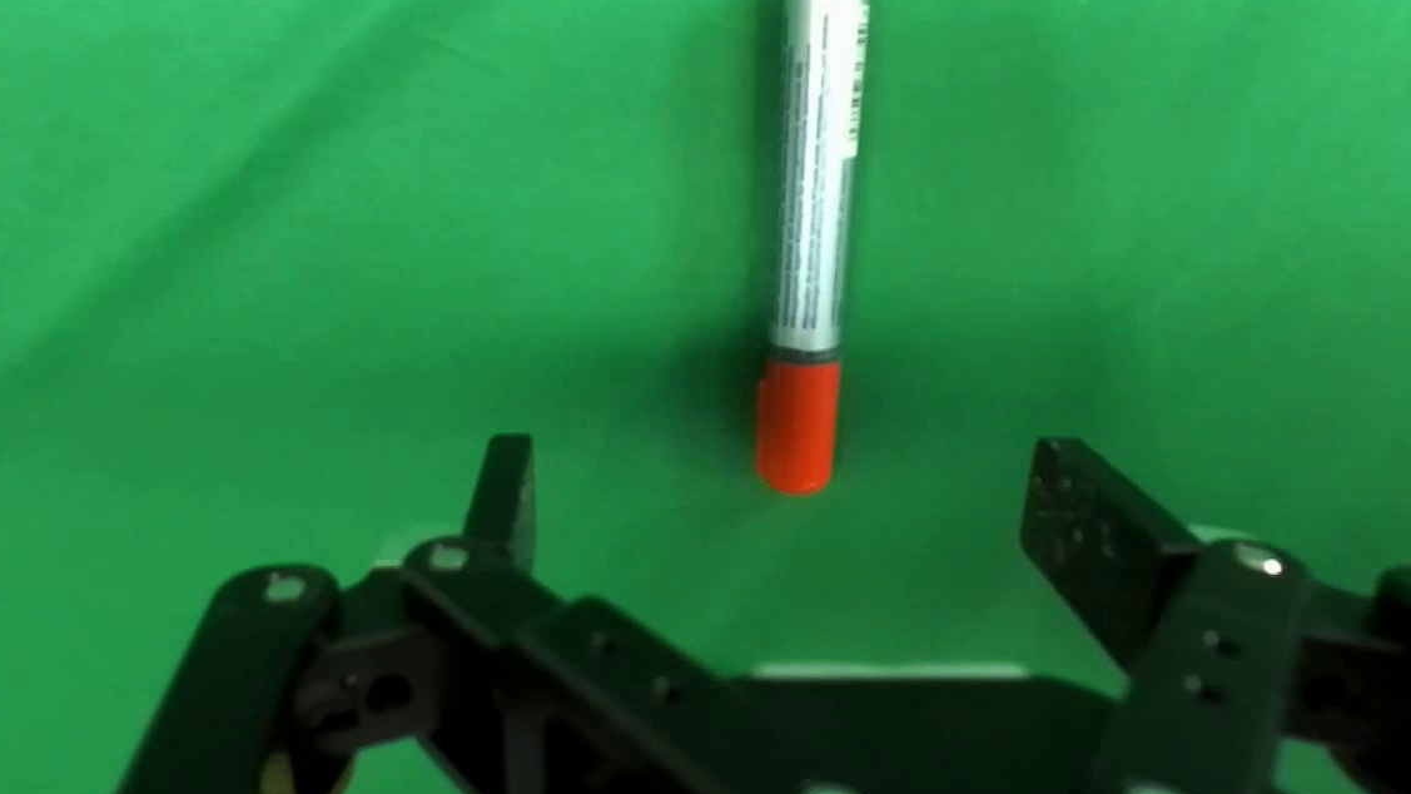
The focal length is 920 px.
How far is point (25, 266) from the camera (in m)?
0.234
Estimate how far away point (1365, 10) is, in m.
0.204
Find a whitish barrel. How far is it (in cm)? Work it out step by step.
Position in the image: (820, 95)
Edges: (779, 217), (848, 221)
Size in pixels = √((848 − 779)² + (221 − 217)²) = 69 px
Actual size ≈ 1.5 cm
Depth = focal length × actual size ÷ size in pixels = 920 × 1.5 ÷ 69 = 20.0 cm
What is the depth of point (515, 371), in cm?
23.7
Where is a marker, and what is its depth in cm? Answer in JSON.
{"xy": [813, 169], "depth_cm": 20.5}
